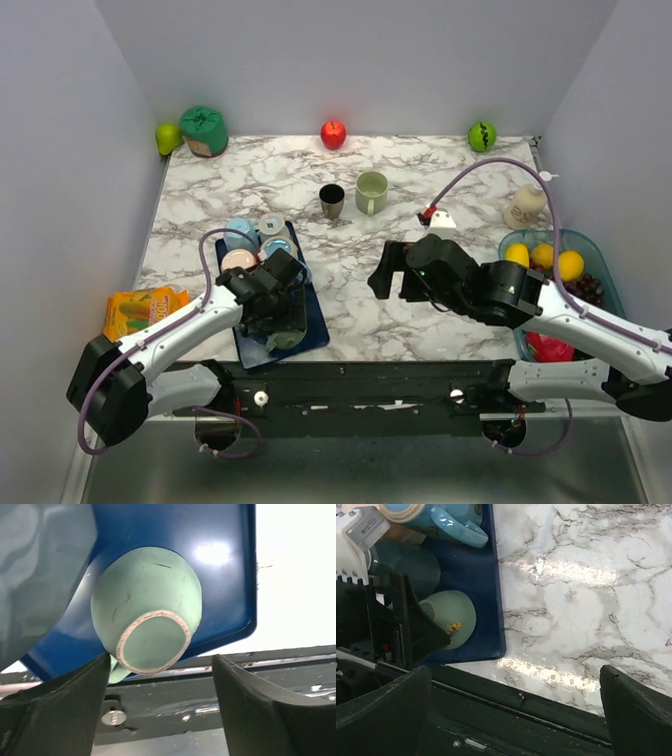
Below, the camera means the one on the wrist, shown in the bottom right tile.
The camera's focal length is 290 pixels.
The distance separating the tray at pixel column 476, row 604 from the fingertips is 294 mm.
